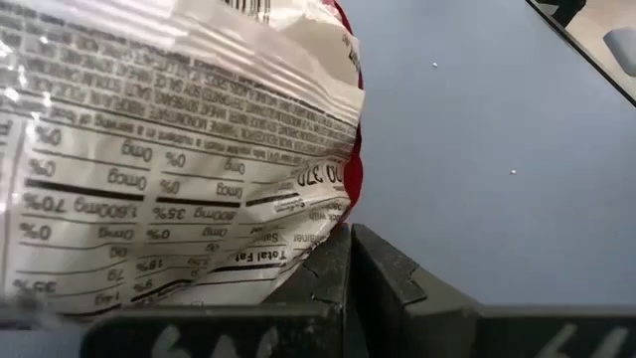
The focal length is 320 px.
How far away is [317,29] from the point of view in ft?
0.250

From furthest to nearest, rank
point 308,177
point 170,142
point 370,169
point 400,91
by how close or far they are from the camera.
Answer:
point 400,91 > point 370,169 > point 308,177 > point 170,142

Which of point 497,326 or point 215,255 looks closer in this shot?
point 497,326

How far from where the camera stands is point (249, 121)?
0.222 feet

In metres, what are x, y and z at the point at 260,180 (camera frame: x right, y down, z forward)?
(-0.014, 0.000, 0.073)

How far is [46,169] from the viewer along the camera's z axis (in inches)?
1.95

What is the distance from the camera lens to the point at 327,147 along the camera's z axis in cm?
8.3

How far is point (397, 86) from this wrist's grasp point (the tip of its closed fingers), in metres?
0.075

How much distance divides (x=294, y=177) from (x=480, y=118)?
0.330 feet

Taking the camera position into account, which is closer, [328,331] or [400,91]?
[328,331]

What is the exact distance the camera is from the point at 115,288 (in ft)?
0.199

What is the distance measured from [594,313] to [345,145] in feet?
0.206

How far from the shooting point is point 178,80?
57mm

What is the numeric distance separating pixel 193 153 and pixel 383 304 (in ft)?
0.166

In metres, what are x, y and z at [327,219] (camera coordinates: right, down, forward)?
(0.002, 0.010, 0.086)

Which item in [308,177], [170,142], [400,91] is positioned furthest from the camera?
[400,91]

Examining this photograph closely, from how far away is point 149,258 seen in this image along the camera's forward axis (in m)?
0.063

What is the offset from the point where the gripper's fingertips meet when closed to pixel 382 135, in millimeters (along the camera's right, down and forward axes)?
(13, -37, 15)

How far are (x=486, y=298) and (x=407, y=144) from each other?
0.059 metres

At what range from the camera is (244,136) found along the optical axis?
68 millimetres

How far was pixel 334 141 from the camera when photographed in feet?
0.277

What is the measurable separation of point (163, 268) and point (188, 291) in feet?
0.033

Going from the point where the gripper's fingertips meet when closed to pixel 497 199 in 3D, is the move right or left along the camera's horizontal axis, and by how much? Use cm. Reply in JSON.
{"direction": "right", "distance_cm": 5.3}

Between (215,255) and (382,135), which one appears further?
(382,135)

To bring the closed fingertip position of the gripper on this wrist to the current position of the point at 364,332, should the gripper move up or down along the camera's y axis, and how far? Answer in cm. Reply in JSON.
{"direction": "down", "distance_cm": 2.2}

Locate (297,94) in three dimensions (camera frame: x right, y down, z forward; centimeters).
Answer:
(-0.5, -2.0, 7.4)
